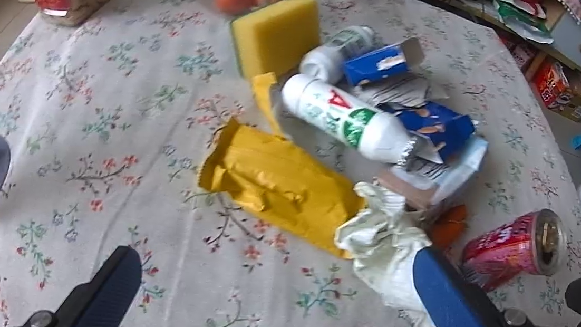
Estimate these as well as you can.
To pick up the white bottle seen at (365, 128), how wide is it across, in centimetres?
3.3 centimetres, roughly.
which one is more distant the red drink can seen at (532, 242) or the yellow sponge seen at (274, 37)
I'd go with the yellow sponge.
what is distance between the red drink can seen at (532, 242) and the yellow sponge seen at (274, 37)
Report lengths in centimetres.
Just about 25.0 centimetres.
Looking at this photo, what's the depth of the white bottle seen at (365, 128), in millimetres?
Looks like 222 millimetres.
